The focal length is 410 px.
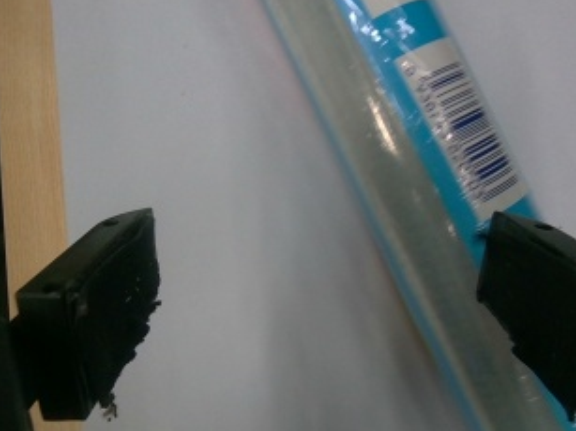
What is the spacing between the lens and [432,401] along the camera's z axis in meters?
0.189

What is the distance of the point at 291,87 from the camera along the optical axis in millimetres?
192

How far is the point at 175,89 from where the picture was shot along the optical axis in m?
0.189

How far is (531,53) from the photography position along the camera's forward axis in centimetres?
20.0

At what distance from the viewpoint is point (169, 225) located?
18.6cm

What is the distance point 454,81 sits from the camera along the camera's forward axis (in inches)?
5.36

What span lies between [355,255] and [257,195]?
0.174ft

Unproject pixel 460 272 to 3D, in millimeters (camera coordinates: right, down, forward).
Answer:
(57, 19, 138)

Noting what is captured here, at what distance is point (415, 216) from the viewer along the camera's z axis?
14.2 centimetres

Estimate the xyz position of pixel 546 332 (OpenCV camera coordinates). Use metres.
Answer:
(0.049, 0.022, 0.078)

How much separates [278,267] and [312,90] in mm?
79

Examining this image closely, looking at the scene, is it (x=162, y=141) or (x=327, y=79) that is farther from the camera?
(x=162, y=141)

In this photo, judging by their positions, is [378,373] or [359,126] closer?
[359,126]

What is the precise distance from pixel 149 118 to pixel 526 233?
161 mm

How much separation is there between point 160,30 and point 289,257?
4.84 inches

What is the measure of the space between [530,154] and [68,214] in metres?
0.219

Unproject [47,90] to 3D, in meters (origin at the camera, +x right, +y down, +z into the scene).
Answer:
(-0.124, -0.064, 0.205)

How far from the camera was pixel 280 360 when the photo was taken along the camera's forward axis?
0.186m

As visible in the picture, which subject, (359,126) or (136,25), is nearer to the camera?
(359,126)

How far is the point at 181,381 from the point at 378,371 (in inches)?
3.53

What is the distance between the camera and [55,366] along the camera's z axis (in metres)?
0.059
